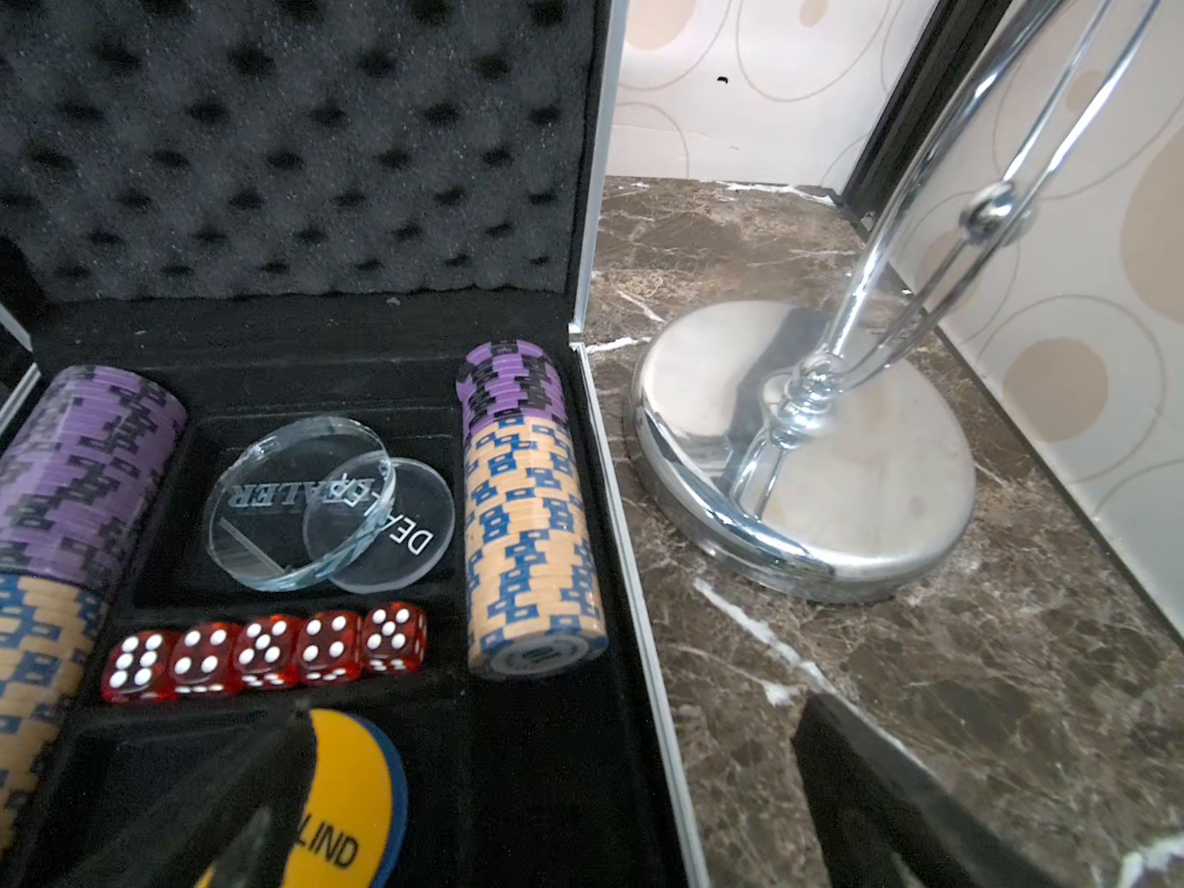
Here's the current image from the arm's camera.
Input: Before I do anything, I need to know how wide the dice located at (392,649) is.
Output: 1.8cm
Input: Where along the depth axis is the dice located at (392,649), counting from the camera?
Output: 14.4cm
